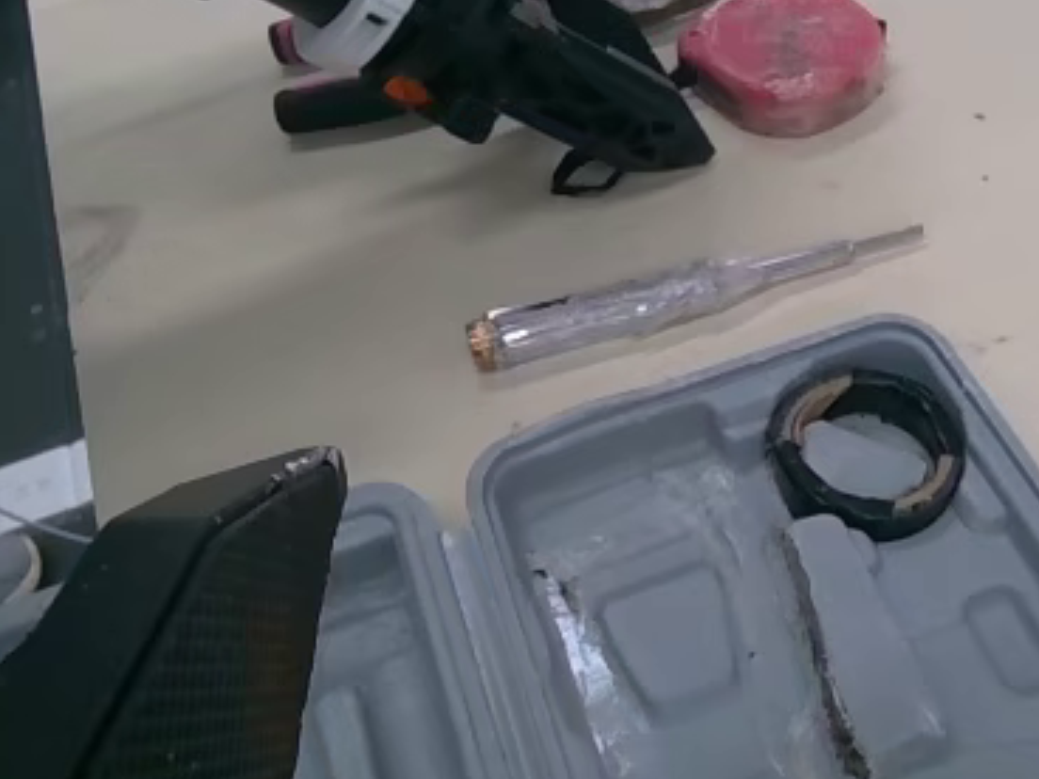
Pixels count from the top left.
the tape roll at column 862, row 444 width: 4.5 cm
